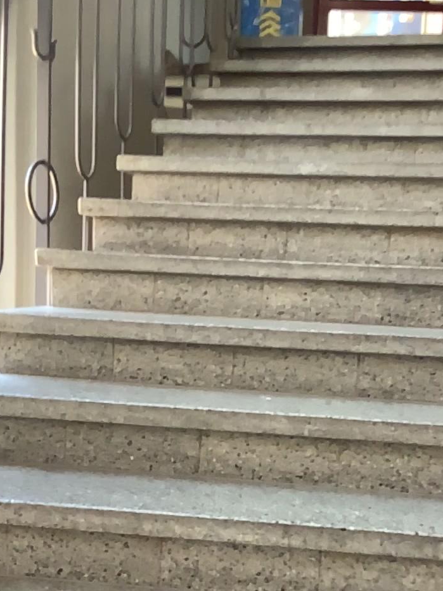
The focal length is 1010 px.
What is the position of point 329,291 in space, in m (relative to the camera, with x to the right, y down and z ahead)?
(0.29, -0.01, 2.71)

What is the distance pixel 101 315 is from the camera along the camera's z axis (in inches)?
100

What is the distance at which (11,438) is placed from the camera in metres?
2.26

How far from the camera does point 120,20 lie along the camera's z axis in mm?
3633

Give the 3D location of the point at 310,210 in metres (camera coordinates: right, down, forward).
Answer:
(0.28, -0.26, 3.14)

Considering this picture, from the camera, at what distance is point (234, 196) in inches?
129

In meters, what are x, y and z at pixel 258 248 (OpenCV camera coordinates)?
(0.11, -0.13, 2.96)

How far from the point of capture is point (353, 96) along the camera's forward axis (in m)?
3.91

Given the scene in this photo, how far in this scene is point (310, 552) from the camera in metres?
1.81

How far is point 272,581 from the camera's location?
71.6 inches

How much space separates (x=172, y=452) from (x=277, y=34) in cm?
308

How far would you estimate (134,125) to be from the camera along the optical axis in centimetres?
397

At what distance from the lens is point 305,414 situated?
2.18 m
